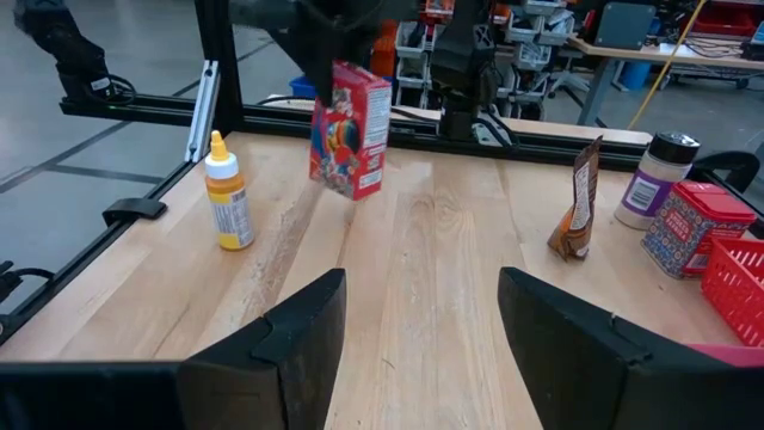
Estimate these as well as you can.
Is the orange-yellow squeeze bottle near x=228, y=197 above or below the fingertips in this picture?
Above
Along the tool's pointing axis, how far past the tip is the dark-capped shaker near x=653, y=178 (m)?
0.326 m
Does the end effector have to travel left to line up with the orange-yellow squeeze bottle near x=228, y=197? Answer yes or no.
Yes
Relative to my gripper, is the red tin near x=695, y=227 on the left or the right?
Right
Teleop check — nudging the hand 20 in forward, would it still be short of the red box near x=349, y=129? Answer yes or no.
No
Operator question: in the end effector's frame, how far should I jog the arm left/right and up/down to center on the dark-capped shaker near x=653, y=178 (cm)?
Right 29.3 cm; down 5.4 cm
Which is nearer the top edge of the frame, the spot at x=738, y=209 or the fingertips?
The spot at x=738, y=209
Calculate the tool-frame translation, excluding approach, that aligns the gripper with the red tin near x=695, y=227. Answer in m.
Right 0.291 m; down 0.083 m
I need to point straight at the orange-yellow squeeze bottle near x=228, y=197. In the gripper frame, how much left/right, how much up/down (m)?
Left 0.153 m; down 0.050 m
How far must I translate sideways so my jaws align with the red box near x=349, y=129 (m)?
Left 0.045 m
